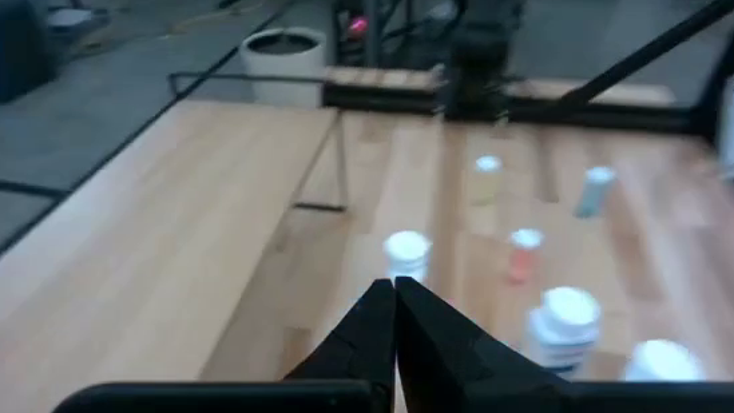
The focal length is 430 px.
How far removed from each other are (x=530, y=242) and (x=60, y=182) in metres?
2.33

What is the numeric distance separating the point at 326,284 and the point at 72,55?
3914 millimetres

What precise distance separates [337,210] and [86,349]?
0.36 m

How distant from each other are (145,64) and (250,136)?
129.93 inches

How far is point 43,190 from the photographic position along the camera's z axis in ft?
6.62

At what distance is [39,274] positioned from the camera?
297 mm

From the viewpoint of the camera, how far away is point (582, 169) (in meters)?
0.65

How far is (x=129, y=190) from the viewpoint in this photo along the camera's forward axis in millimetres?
373

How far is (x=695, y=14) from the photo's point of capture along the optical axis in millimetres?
630

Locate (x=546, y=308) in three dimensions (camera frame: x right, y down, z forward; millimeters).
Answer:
(149, 85, 362)

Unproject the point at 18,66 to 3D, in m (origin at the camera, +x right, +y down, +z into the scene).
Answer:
(-2.353, -0.947, 2.838)

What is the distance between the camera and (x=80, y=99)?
2.77m

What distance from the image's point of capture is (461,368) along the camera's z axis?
0.06 m

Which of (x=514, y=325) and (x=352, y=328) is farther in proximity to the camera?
(x=514, y=325)

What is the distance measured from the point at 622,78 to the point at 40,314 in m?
0.79

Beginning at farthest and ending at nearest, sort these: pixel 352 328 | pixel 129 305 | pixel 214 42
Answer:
pixel 214 42
pixel 129 305
pixel 352 328

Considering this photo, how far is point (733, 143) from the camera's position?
25.25 inches

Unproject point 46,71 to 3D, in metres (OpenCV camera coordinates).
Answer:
(-2.302, -0.969, 3.027)

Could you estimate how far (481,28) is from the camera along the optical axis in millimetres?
688

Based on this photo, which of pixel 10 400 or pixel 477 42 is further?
pixel 477 42

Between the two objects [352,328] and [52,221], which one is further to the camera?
[52,221]

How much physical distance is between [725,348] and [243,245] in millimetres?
457

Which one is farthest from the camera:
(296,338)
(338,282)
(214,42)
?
(214,42)
